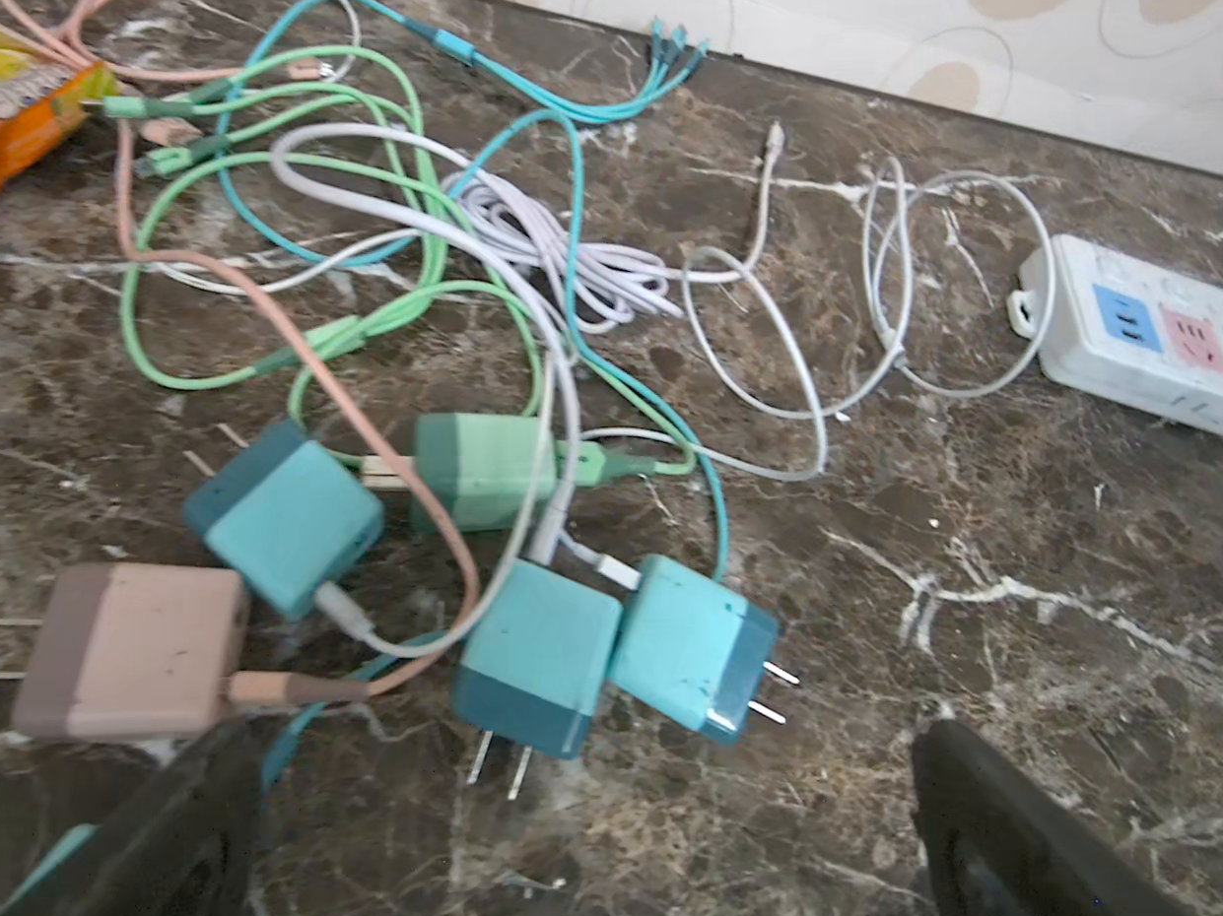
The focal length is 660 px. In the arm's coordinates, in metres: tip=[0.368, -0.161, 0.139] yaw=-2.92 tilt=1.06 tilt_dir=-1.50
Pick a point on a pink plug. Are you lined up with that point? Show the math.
Pink plug: at (127, 649)
Where the gripper would land, going straight down: (466, 811)
Error right in the picture ≈ -0.095 m
Error up in the picture ≈ 0.034 m
Picture right, in the arm's axes = (cos(yaw), sin(yaw)) = (cos(-2.92), sin(-2.92)) = (-0.976, -0.220)
Picture up, in the arm's axes = (-sin(yaw), cos(yaw)) = (0.220, -0.976)
Move = error right × picture right + error up × picture up = -0.095 × (-0.976, -0.220) + 0.034 × (0.220, -0.976) = (0.100, -0.012) m
New position = tip + move = (0.368, -0.161) + (0.100, -0.012) = (0.468, -0.173) m
Length of the move = √(0.100² + (-0.012)²) = 0.101 m
Lined up (within 0.02 m)? 0.101 ≥ 0.02, so no
